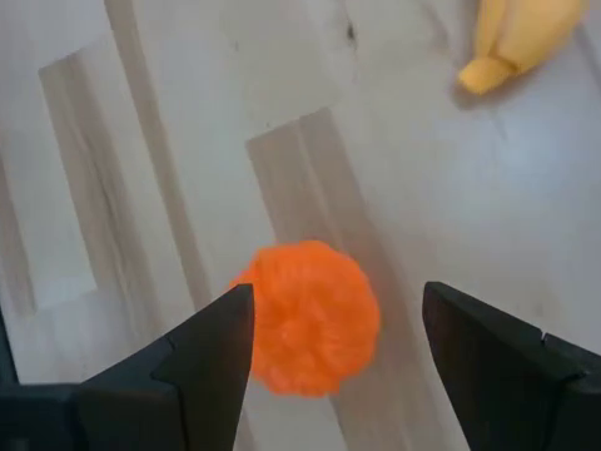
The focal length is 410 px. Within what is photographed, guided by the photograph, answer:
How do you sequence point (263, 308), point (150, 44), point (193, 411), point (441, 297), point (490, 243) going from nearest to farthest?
point (193, 411), point (441, 297), point (263, 308), point (490, 243), point (150, 44)

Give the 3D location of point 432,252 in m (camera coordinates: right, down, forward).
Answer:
(0.050, 0.010, 0.154)

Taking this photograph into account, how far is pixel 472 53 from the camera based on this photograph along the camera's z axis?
15.4 cm

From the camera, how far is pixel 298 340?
12.6cm

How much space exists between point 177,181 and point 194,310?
0.185 ft

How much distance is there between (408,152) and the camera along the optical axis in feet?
0.518

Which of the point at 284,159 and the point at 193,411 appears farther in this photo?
the point at 284,159

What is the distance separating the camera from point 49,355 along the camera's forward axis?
187 mm

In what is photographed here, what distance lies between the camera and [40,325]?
0.620ft

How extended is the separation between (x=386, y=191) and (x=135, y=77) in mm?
124

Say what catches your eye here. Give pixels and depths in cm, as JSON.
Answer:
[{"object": "orange fruit", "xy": [311, 317], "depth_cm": 12.6}]

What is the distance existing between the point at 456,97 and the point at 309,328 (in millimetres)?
103

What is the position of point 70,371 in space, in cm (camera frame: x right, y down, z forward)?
(-10.5, 6.7, 18.4)

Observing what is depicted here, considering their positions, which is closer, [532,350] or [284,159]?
[532,350]

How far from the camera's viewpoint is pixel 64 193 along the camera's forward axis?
19.0 cm

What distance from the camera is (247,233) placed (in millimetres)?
170

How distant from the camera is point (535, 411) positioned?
0.062 metres

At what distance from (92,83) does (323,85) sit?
4.33 inches
